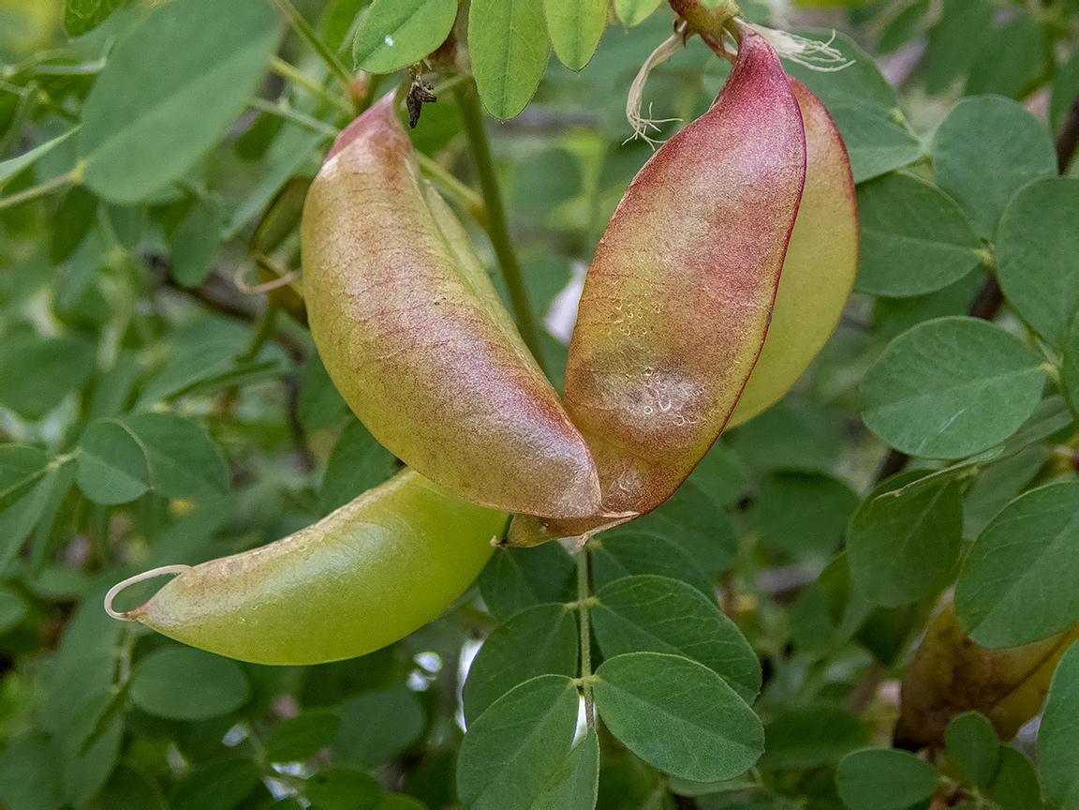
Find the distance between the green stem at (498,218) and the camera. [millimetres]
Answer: About 186 millimetres
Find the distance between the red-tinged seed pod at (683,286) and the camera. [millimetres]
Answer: About 142 millimetres
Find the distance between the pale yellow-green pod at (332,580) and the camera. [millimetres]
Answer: About 153 millimetres
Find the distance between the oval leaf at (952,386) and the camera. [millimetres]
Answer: About 171 millimetres
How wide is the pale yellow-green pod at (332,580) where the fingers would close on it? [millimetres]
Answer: About 16 millimetres
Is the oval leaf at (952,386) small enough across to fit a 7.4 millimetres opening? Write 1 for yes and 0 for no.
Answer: 0
